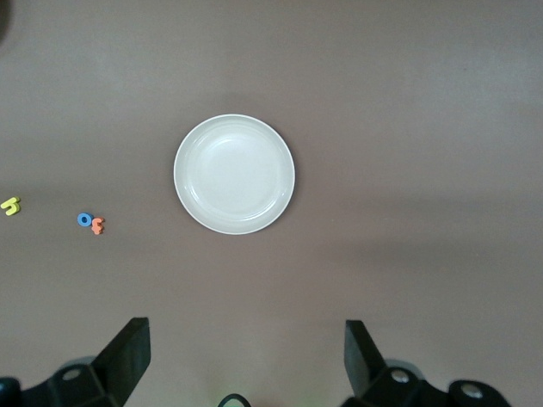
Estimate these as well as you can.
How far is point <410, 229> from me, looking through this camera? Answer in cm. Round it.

58 centimeters

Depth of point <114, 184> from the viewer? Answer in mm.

581 millimeters

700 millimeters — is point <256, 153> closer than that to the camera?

Yes

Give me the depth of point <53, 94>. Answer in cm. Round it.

55 centimeters

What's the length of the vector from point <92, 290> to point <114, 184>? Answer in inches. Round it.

9 inches

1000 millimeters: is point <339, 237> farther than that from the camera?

No

